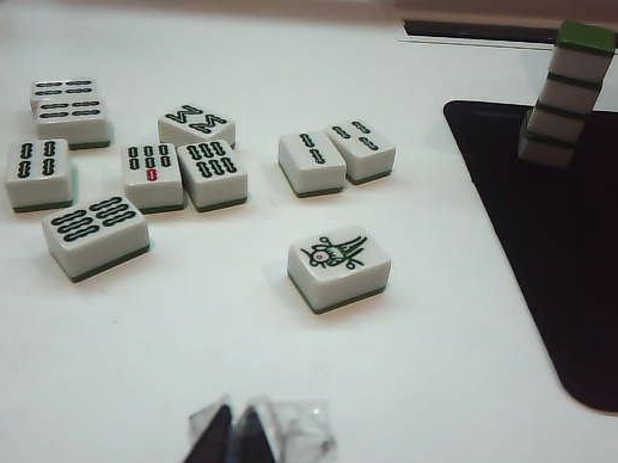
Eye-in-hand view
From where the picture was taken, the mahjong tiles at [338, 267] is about 10.5 in away.
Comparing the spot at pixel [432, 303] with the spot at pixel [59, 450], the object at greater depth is the spot at pixel [432, 303].
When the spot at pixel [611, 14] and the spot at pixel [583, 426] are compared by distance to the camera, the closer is the spot at pixel [583, 426].
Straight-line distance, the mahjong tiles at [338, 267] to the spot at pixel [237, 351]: 2.5 in.
